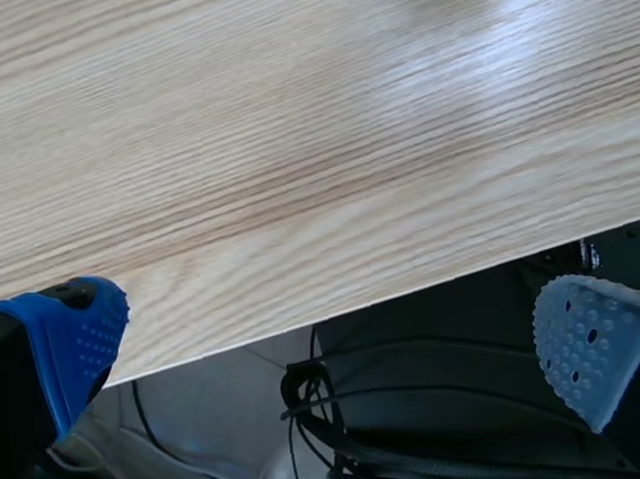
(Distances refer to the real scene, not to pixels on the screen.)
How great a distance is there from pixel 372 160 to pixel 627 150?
0.08m

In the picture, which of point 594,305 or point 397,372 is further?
point 397,372

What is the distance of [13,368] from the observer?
0.08 meters

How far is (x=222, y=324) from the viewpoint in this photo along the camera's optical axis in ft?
0.56

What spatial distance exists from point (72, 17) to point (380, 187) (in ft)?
0.43

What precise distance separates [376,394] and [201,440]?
0.54 meters

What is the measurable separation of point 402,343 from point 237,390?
514mm

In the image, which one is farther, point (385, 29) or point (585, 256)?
point (585, 256)

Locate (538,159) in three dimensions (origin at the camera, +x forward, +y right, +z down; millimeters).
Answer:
(170, 69, -25)

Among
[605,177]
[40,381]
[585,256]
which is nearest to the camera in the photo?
[40,381]

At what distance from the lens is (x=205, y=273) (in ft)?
0.57

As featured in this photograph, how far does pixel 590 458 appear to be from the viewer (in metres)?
0.36

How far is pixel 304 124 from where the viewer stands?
17.8 centimetres

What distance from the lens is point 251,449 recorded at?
2.648 feet

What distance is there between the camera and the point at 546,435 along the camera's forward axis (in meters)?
0.36

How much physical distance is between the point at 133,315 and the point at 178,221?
1.42 inches

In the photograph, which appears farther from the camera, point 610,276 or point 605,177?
point 610,276

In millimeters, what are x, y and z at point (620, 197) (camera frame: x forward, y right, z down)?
(167, 94, -13)

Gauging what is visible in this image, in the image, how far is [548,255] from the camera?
0.37 meters

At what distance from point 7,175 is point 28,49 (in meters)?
0.05

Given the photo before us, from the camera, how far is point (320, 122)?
0.581ft

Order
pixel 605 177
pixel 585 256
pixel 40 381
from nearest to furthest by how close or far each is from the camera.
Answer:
pixel 40 381
pixel 605 177
pixel 585 256

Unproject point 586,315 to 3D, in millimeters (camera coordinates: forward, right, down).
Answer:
(93, 47, 14)
